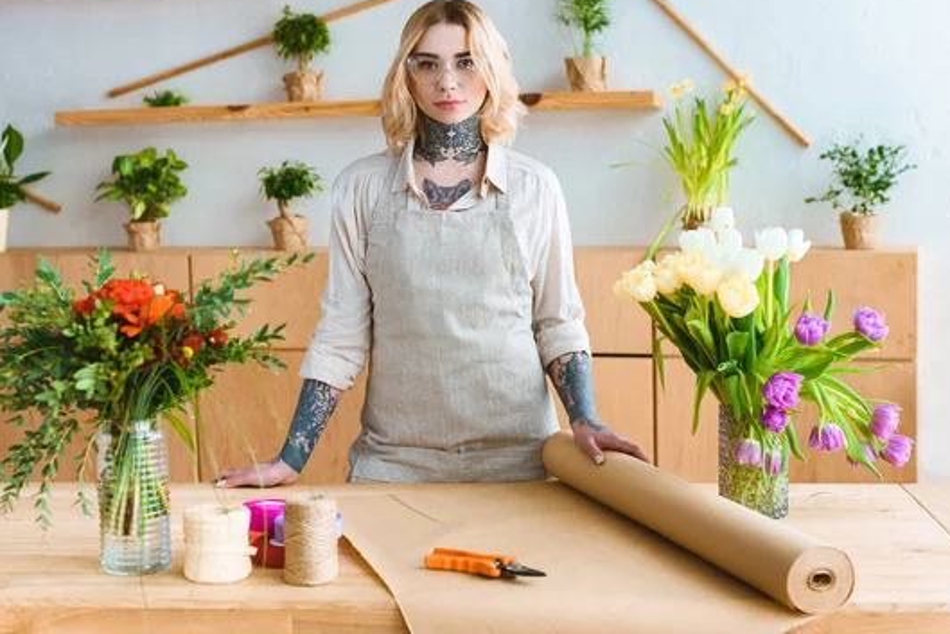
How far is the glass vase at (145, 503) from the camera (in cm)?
167.4
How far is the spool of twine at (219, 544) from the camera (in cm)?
163.7
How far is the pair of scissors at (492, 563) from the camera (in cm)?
162.9
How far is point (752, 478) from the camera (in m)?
1.88
